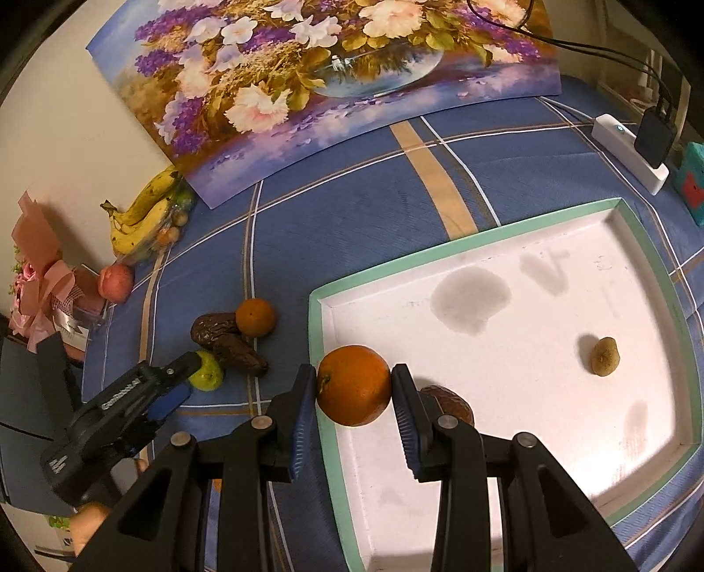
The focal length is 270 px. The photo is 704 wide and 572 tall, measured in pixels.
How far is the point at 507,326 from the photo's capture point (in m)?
0.16

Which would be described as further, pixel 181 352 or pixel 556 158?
pixel 181 352

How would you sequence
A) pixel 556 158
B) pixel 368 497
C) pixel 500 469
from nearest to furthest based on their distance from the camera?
pixel 500 469 → pixel 368 497 → pixel 556 158

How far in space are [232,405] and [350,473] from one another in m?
0.13

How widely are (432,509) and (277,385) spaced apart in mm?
155

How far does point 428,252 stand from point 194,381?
0.718 feet

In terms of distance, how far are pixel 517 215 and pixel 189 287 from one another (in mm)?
369

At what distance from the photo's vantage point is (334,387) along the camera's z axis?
0.357ft

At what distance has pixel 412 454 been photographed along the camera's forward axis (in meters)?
0.07

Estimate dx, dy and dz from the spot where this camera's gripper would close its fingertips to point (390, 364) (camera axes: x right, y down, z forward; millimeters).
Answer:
(26, 7, 55)

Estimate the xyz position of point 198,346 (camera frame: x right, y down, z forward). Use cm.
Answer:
(-16.8, 4.9, 26.1)

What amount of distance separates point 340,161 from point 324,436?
28.3cm

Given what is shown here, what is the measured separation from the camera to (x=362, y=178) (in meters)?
0.26

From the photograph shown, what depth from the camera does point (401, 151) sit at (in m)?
0.26

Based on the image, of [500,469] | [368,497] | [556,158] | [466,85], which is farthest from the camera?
[466,85]

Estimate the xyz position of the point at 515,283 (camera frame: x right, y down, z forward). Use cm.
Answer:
(12.0, -1.4, 17.1)

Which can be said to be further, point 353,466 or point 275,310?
point 275,310

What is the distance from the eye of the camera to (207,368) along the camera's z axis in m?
0.21

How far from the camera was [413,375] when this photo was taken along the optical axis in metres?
0.18

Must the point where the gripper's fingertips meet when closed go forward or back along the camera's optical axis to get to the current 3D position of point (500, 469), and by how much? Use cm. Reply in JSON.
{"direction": "back", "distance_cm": 6.6}

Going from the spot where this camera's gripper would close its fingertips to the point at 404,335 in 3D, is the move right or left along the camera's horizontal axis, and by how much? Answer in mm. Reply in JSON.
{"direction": "right", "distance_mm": 37}

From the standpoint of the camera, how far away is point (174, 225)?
14.07 inches

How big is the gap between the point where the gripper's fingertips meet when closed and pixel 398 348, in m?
0.07

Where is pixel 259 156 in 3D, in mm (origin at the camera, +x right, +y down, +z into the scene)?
(-121, -193, 307)

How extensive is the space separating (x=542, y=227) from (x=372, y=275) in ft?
0.45

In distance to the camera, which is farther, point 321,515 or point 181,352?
point 181,352

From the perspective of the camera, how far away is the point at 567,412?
0.410ft
